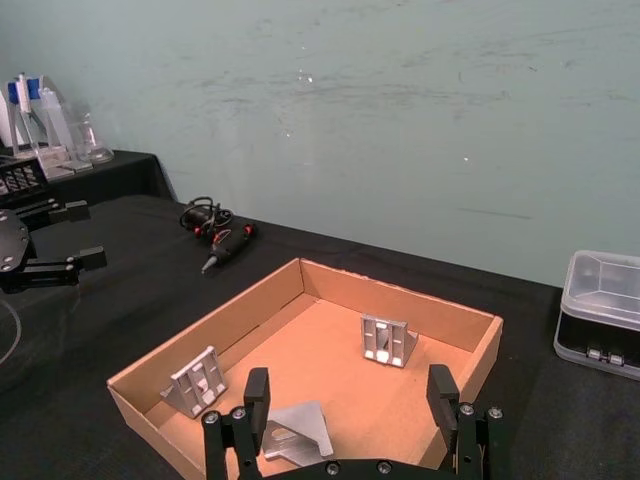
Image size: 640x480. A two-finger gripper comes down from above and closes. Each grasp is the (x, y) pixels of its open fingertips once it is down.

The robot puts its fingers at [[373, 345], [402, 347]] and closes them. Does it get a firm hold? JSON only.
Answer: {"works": false, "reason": "too_narrow"}

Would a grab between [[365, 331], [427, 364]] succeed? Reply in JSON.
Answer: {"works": true}

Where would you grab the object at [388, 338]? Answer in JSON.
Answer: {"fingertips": [[348, 337], [429, 358]]}

